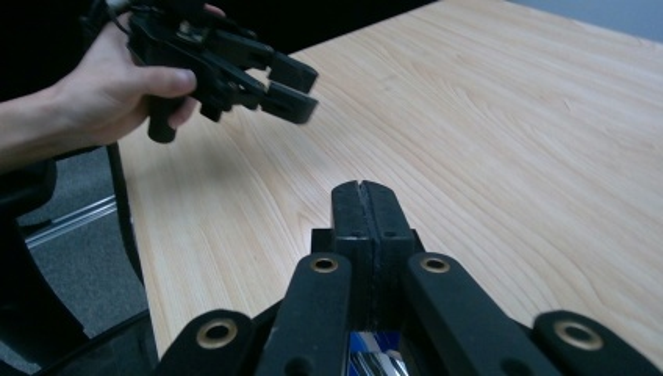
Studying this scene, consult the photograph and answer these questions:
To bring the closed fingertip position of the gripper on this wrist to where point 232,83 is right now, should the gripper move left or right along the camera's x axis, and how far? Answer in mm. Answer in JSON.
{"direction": "left", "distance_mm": 76}

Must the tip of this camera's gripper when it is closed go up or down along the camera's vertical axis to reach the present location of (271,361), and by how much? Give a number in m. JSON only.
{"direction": "down", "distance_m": 0.017}

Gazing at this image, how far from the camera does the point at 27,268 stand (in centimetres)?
34.3

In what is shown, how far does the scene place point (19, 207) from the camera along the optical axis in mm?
281

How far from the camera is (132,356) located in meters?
0.288

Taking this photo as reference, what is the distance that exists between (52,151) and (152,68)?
113mm

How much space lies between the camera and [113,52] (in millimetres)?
229

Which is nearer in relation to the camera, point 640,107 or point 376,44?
point 640,107

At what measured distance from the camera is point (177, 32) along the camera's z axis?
232mm

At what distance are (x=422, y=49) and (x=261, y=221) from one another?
0.329 metres

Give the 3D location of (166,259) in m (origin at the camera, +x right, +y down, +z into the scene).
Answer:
(-0.130, 0.057, 0.268)

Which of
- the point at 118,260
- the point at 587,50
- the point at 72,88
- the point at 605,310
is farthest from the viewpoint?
the point at 118,260

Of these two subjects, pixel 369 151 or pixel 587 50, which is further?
pixel 587 50

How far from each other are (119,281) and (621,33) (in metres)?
1.250

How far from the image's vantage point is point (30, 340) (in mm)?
380

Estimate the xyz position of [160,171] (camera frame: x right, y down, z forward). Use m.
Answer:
(-0.173, -0.016, 0.344)

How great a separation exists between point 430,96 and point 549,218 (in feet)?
0.606

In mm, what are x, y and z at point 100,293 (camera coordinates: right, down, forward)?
(-676, 312, 991)

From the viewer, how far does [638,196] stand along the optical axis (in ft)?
0.832

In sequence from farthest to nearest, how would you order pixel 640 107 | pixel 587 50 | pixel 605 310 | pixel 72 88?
pixel 587 50
pixel 640 107
pixel 72 88
pixel 605 310

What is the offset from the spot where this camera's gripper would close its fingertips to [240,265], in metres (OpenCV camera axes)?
(-0.077, 0.052, 0.143)

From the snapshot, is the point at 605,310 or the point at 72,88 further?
the point at 72,88

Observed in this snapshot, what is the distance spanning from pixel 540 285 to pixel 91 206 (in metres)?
1.458

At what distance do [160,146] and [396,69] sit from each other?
29.5 cm

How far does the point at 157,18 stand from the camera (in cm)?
22.6

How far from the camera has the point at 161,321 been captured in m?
0.231

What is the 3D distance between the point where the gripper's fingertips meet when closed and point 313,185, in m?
0.193
